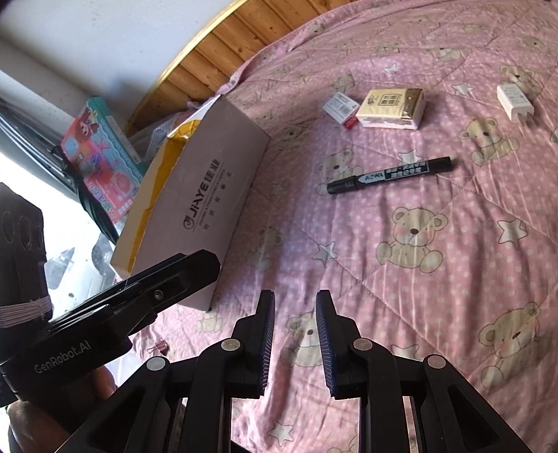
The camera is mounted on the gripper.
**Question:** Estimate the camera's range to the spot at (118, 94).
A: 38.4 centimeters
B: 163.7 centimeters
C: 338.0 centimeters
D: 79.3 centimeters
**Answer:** D

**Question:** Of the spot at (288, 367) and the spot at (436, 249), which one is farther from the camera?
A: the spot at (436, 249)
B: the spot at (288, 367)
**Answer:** B

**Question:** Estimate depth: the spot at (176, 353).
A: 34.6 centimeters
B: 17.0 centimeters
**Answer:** A

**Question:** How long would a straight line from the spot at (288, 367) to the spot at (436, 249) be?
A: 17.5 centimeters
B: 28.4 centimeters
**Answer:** A

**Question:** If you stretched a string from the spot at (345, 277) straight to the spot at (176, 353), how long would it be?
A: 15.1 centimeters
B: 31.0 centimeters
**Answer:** B

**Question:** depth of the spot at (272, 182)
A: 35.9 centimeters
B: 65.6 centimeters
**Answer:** A

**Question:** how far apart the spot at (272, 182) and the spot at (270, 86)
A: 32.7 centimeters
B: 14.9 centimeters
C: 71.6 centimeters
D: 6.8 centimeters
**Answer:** A

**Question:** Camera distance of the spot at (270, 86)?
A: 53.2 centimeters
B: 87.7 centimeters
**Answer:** A

